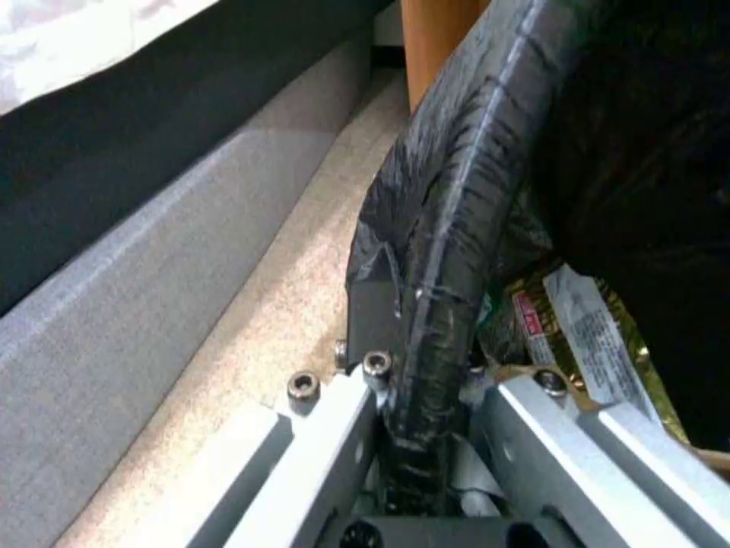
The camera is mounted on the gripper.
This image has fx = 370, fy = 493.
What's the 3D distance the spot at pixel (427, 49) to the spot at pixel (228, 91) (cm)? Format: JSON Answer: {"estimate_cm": 39.2}
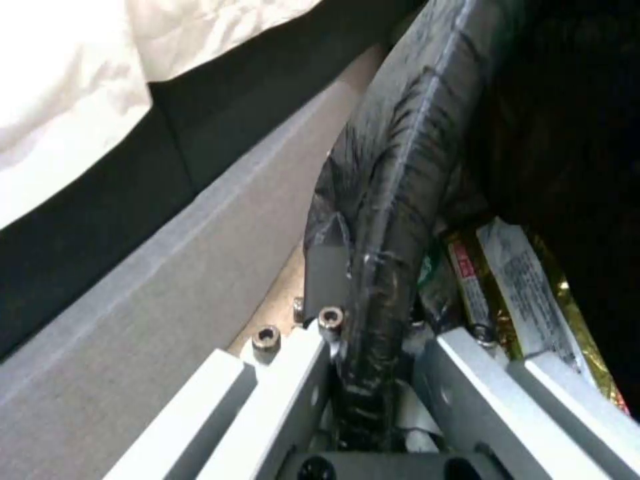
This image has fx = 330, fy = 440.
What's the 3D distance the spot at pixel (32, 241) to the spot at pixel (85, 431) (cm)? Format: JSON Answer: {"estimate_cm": 17.6}
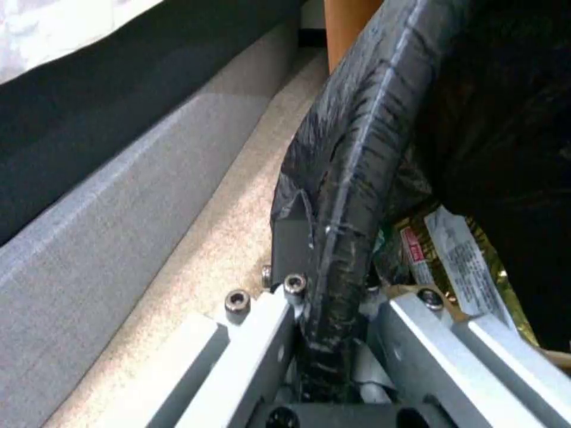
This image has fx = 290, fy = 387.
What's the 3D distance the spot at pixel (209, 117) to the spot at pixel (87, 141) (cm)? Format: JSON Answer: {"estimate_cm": 24.2}
